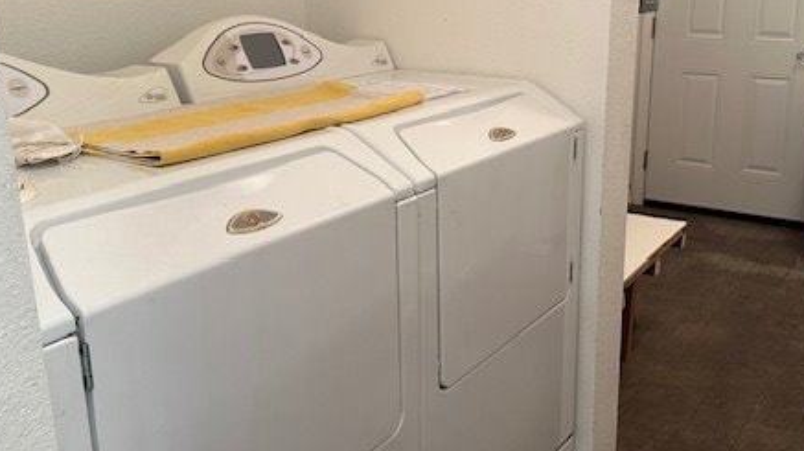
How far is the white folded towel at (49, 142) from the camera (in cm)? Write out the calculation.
Opposite edges: (11, 142), (82, 142)
Real span ≈ 11.4 cm
Span in pixels = 82 - 11 = 71 px
Focal length ≈ 840 px
Distance = focal length * real span / span in pixels = 840 * 11.4 / 71 = 134.9 cm
